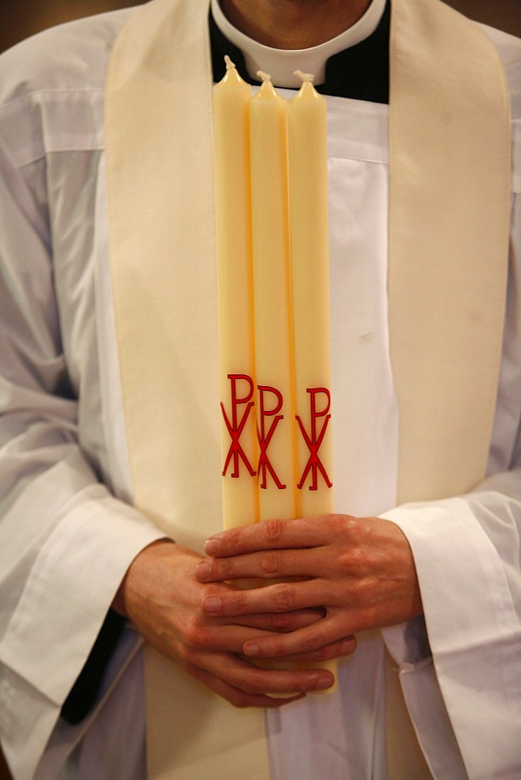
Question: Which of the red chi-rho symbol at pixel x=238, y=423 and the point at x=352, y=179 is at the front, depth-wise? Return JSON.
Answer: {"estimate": "red chi-rho symbol at pixel x=238, y=423"}

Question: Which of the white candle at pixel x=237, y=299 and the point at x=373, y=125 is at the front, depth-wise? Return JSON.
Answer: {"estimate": "white candle at pixel x=237, y=299"}

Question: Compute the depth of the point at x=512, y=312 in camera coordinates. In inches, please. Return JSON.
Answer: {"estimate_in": 40.2}

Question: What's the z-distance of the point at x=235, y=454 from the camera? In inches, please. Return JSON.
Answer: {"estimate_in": 29.6}

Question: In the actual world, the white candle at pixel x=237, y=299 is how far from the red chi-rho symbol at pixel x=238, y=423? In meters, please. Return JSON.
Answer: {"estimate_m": 0.082}

